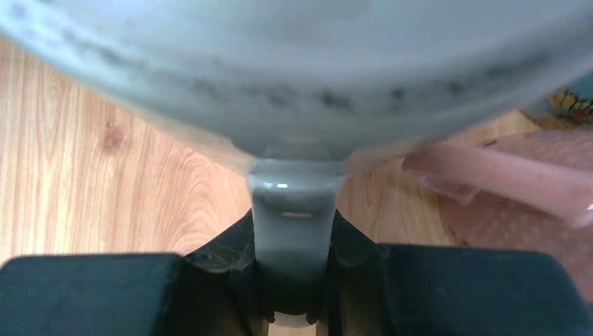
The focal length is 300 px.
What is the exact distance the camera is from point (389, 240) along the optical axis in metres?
0.154

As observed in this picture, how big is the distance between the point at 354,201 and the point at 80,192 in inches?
5.79

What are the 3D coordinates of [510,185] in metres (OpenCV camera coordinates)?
(0.066, 0.006, 0.090)

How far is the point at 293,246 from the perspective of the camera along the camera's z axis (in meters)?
0.079

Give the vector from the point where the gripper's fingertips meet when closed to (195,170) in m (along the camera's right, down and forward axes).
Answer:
(-0.046, -0.016, 0.010)

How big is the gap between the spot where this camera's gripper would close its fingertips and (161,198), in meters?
0.065

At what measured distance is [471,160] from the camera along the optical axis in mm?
98

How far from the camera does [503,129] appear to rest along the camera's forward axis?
154 millimetres

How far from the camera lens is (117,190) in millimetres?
160

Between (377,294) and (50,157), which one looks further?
(50,157)

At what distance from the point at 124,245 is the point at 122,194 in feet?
0.088

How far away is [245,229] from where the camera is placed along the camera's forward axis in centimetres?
9.7

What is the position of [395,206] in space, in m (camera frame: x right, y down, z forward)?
(0.053, 0.021, 0.155)

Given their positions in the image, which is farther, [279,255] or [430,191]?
[430,191]

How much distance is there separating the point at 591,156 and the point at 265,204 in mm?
95

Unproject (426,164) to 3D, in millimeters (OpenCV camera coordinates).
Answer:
(50, -1, 113)

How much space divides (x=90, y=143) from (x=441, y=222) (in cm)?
19.1

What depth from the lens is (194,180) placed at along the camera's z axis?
0.521 feet

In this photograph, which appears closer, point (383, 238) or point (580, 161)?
point (580, 161)

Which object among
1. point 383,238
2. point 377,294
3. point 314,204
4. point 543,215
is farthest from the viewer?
point 383,238

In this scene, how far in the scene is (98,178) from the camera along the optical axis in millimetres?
161

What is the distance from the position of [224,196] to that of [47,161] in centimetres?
9.9

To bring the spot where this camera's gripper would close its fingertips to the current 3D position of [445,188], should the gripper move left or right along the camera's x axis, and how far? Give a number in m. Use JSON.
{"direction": "right", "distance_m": 0.073}

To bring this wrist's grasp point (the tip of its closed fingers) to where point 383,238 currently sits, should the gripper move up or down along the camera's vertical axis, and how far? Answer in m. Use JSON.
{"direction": "down", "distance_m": 0.019}

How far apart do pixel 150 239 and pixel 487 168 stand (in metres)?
0.156

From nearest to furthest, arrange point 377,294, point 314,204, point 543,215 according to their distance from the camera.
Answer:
point 377,294
point 314,204
point 543,215

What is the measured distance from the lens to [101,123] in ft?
0.532
